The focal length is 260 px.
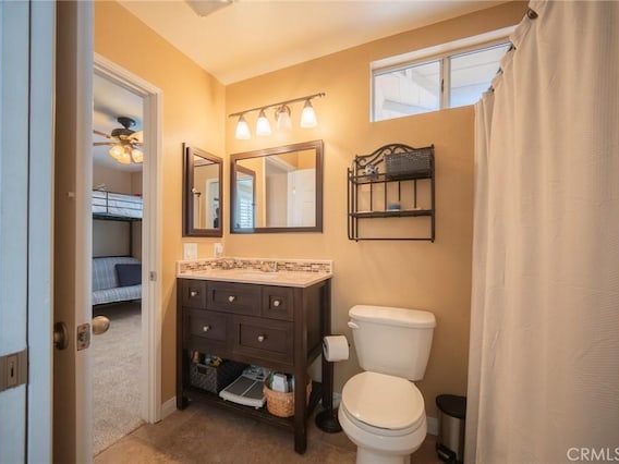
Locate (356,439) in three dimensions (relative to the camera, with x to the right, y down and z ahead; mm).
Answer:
(213, 907, 1115)

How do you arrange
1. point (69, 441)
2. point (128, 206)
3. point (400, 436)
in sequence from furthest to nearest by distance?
point (128, 206)
point (400, 436)
point (69, 441)

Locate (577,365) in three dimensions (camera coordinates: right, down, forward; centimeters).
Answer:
(74, 37, 67)

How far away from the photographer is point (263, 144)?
7.20 feet

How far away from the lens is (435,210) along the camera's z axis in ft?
5.28

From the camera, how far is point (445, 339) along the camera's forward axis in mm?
1596

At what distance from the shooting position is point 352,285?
185 cm

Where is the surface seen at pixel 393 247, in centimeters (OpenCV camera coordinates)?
(59, 11, 174)

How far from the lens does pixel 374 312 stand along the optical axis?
1.58 meters

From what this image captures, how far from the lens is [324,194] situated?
1958 mm

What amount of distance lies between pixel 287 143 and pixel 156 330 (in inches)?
65.1

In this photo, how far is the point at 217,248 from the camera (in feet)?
7.38

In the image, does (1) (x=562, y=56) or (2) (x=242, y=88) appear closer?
(1) (x=562, y=56)

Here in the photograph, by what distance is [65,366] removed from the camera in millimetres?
606

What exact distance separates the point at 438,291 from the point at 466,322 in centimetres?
24

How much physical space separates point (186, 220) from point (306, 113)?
3.93 feet

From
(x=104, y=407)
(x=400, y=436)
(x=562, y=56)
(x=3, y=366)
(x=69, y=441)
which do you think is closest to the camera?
(x=3, y=366)

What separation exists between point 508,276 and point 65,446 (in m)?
1.41

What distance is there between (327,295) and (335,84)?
1.59 m

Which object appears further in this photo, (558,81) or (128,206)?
(128,206)

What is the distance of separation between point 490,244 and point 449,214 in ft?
1.69

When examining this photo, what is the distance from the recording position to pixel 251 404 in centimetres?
166

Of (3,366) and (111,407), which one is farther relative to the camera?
(111,407)
